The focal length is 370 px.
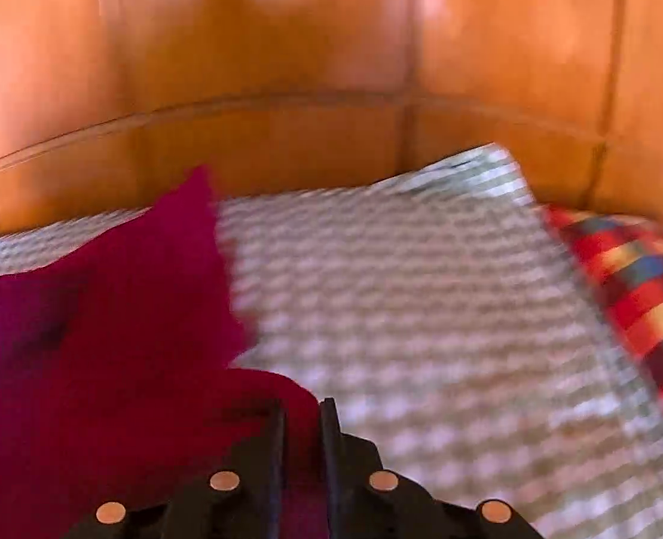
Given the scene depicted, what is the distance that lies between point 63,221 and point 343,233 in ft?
1.696

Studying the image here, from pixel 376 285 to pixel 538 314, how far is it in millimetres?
196

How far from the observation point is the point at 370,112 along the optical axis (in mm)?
540

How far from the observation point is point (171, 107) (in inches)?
19.28

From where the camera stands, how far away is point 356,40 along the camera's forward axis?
1.532 feet

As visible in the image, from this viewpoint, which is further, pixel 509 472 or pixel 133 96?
pixel 133 96

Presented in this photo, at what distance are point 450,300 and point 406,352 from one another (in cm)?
9.5

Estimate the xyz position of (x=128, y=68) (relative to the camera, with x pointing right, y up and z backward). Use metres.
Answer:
(-0.300, 0.328, -0.438)

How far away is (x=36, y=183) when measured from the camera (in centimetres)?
51.1

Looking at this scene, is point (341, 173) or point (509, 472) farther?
point (341, 173)

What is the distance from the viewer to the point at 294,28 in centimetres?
45.0

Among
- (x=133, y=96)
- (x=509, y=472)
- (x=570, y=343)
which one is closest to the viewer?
(x=509, y=472)

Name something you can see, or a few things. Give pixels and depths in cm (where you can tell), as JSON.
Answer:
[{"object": "garment", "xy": [72, 375]}, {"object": "checked cover", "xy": [448, 338], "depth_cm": 35.0}]

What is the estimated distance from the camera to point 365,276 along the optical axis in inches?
16.54

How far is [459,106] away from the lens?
53.5cm

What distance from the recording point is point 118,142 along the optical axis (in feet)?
1.649

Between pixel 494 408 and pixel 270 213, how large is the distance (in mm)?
391

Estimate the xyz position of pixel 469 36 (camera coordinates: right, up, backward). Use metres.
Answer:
(0.227, 0.376, -0.460)
